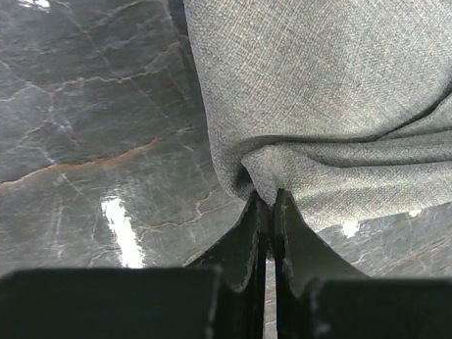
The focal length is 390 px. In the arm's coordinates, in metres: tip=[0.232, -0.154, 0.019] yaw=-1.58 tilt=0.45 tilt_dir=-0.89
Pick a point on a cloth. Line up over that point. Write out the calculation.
Cloth: pixel (390, 62)
Going straight down, the gripper lands at: (262, 179)
Gap right in the picture ≈ 0.052 m
Gap up in the picture ≈ 0.045 m
Picture right, in the arm's axes = (cos(yaw), sin(yaw)) = (cos(-1.58), sin(-1.58)) = (-0.009, -1.000)
Picture up, in the arm's axes = (-sin(yaw), cos(yaw)) = (1.000, -0.009)
Move = gap right * picture right + gap up * picture up = 0.052 * (-0.009, -1.000) + 0.045 * (1.000, -0.009) = (0.045, -0.052) m
Goal = tip + move = (0.232, -0.154) + (0.045, -0.052) = (0.277, -0.206) m
Length of the move = sqrt(0.045^2 + (-0.052)^2) = 0.069 m
Already lined up (within 0.02 m)? 0.069 >= 0.02, so no
